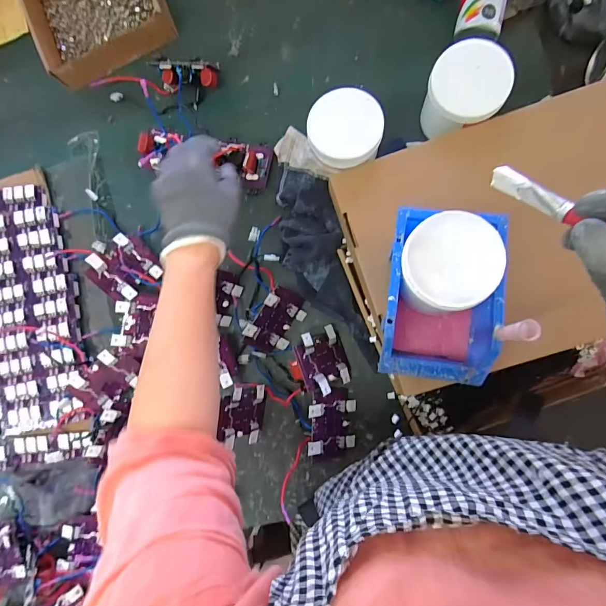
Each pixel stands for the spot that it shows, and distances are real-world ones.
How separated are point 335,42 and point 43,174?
0.535 metres

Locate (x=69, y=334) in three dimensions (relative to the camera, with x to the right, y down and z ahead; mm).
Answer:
(-386, 52, 625)

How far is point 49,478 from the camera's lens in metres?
0.624

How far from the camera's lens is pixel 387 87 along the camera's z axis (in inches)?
23.00

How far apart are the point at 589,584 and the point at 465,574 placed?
0.055 m

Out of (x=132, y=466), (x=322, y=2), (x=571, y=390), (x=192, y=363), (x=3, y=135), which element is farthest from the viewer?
(x=3, y=135)

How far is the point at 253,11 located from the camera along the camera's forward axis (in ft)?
2.020

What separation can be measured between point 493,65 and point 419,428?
47.4 cm

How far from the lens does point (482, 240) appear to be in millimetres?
364

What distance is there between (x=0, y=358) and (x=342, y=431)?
1.914 ft

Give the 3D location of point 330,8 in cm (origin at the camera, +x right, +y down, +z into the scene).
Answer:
(4.3, -46.1, 59.1)

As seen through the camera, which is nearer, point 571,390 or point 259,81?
point 571,390

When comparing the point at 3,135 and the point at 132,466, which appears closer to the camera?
the point at 132,466

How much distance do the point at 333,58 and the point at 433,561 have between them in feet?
2.146

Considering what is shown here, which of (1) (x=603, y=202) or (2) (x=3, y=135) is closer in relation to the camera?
(1) (x=603, y=202)

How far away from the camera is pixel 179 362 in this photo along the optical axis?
14.01 inches

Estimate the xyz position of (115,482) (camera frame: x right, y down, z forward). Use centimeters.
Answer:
(-15.1, 14.5, 30.4)

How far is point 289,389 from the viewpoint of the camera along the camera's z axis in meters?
0.582

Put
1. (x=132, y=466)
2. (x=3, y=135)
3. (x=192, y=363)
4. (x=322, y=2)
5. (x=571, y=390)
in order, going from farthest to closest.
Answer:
1. (x=3, y=135)
2. (x=322, y=2)
3. (x=571, y=390)
4. (x=192, y=363)
5. (x=132, y=466)

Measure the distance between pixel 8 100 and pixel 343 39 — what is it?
0.605 meters

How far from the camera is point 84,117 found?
65.2cm

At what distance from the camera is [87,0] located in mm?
641

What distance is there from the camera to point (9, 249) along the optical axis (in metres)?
0.644
